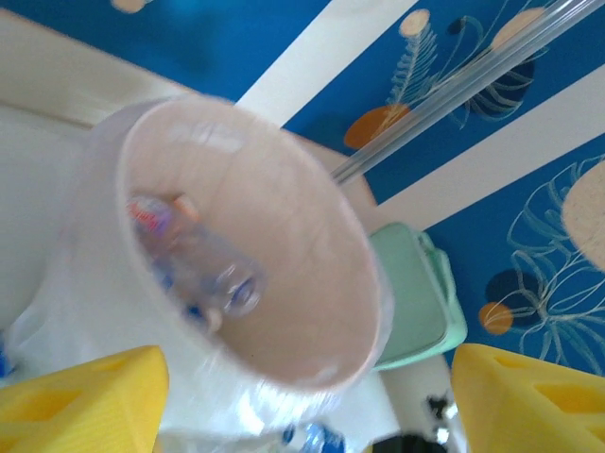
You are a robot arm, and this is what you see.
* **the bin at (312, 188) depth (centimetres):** 41
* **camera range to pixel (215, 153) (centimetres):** 38
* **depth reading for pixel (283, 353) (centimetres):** 40
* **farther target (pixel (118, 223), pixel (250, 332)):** pixel (250, 332)
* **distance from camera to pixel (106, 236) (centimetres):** 21
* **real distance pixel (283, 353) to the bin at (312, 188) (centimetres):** 18
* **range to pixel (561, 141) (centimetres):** 69
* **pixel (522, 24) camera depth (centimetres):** 71
